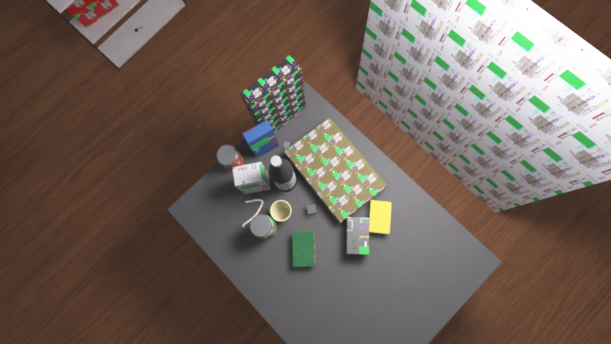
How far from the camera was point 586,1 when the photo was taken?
2175mm

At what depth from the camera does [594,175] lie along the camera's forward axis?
3.914 feet

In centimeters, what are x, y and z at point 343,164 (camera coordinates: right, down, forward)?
(13.2, -2.5, 134.4)

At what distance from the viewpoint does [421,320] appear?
4.159 ft

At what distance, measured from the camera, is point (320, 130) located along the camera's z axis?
1.376 metres

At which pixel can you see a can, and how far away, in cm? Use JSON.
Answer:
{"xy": [229, 157], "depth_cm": 131.2}

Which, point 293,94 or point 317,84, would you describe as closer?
point 293,94

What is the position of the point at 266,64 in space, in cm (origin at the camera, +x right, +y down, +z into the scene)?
(-21.9, -61.0, 218.9)

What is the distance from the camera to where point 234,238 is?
4.460 ft

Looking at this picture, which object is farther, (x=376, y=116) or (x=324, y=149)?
(x=376, y=116)

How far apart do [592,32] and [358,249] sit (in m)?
1.949

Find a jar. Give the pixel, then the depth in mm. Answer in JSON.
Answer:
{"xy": [263, 226], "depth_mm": 1238}

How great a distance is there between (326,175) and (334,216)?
0.144 metres

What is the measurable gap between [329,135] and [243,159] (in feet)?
1.077

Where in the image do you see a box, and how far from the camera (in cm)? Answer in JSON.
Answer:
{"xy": [357, 235], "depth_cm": 127.4}

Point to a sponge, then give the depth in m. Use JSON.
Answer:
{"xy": [379, 217], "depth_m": 1.312}

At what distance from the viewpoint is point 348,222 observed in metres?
1.285

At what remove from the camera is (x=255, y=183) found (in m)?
1.265

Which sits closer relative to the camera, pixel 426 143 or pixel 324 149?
pixel 324 149

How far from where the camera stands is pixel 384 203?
4.334ft

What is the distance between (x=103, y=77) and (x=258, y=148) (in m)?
1.418
